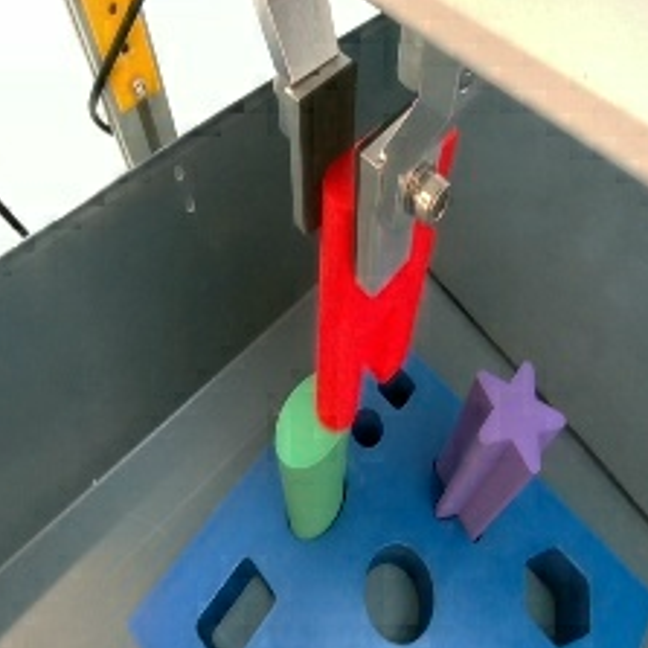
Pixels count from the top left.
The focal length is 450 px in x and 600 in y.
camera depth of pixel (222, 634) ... 12.1 in
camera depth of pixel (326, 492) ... 9.3 in
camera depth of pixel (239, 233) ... 13.8 in
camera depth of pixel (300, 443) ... 8.1 in
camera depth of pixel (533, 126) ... 14.5 in
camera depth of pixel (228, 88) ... 21.5 in
